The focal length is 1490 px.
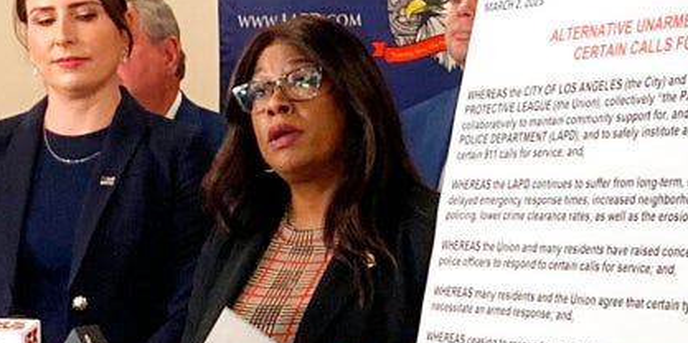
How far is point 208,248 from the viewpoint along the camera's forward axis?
2.90 meters

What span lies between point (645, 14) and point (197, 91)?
3154mm

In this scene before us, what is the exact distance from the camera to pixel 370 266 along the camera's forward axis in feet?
8.67

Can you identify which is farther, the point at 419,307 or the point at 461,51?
the point at 461,51

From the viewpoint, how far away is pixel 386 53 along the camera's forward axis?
3744 millimetres

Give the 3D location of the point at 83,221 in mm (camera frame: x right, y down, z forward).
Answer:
(-543, 105, 3125)

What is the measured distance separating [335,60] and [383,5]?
96 cm

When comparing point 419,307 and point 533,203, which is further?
point 419,307

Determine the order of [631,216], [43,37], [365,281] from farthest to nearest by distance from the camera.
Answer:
[43,37] → [365,281] → [631,216]

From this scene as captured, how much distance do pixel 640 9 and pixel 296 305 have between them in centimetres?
115

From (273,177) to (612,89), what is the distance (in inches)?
50.9

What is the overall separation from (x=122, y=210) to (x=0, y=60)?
88.0 inches

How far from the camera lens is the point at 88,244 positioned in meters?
3.10

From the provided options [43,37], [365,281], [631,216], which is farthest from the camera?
[43,37]

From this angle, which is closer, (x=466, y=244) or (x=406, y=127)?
(x=466, y=244)

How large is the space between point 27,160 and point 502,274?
1698 mm

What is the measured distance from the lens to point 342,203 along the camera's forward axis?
274 cm

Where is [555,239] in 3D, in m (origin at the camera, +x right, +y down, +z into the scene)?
(0.24, 0.08, 1.70)

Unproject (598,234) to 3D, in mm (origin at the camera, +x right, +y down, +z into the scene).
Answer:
(283, 71, 1655)

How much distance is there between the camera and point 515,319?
1.72 metres

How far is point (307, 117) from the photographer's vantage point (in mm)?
2789

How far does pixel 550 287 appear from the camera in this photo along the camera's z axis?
1693 millimetres

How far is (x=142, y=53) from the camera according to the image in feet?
13.9
